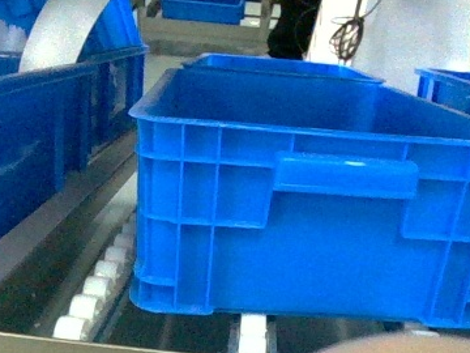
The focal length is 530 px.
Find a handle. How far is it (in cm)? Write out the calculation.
Position in the image: (350, 177)
Edges: (276, 170), (417, 181)
Size in the image = sqrt((417 - 276)^2 + (181 - 170)^2) = 141 px
Actual size ≈ 10.3 cm
Depth = focal length * actual size / size in the image = 530 * 10.3 / 141 = 38.7 cm
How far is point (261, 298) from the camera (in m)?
0.440
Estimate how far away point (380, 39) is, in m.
1.417
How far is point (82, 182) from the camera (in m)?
0.709
